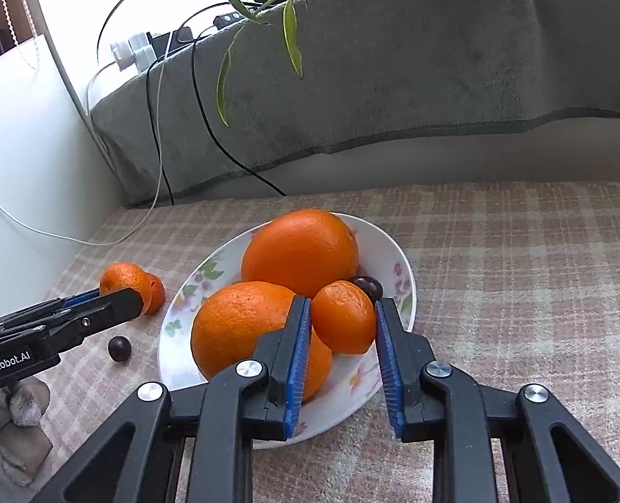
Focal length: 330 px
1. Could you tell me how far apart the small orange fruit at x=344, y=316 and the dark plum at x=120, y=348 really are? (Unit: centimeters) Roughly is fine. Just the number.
24
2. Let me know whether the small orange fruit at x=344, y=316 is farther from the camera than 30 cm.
No
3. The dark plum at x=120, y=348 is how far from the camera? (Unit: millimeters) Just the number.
252
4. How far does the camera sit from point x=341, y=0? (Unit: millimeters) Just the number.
220
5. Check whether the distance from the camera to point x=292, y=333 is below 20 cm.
Yes
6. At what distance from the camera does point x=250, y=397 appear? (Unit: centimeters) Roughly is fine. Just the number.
8
